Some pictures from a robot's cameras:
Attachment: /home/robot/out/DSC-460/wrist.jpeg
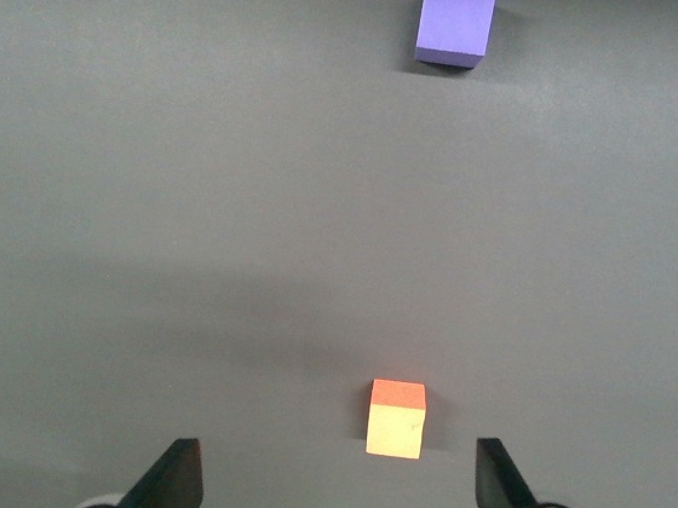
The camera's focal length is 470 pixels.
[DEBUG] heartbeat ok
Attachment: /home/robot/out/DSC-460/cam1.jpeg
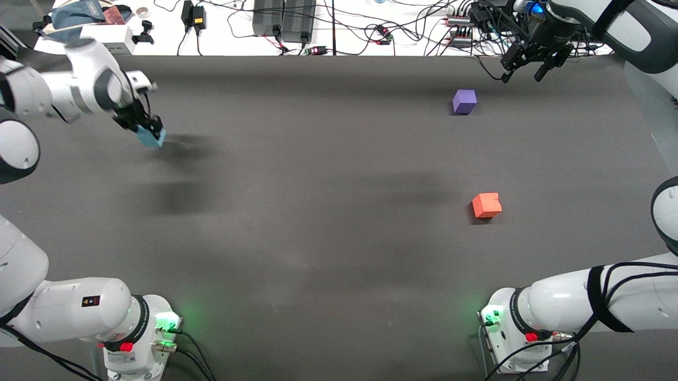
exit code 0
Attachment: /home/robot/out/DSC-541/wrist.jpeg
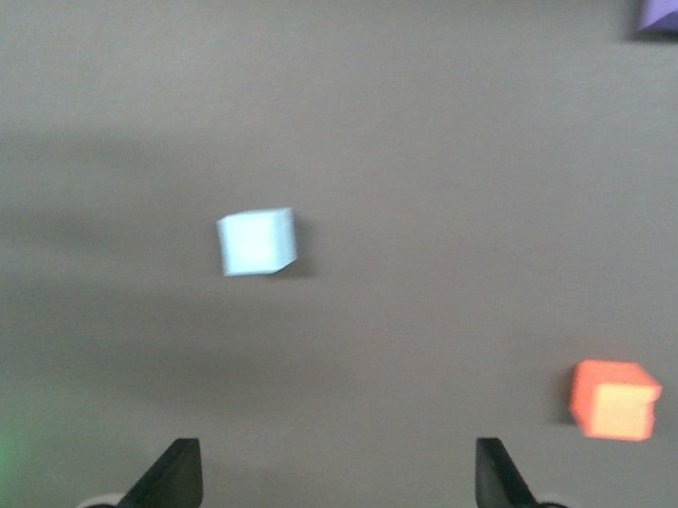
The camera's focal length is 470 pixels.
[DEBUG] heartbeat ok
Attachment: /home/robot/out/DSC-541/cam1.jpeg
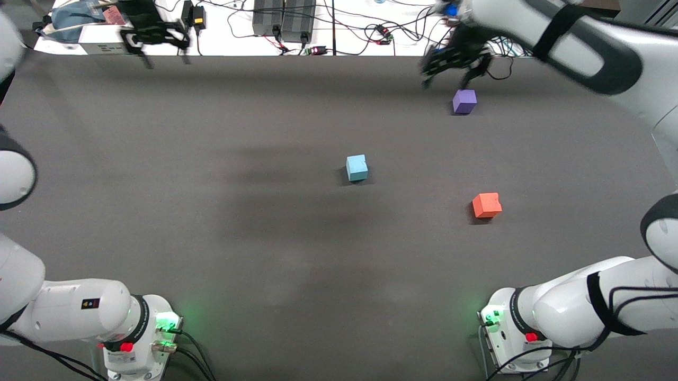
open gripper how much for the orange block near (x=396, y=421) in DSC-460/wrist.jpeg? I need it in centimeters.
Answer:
6
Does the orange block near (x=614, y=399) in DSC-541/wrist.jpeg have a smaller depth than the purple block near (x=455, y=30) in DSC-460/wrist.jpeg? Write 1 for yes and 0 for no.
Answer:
0
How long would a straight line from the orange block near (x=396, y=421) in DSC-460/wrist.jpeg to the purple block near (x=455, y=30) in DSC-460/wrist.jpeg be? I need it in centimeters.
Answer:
39
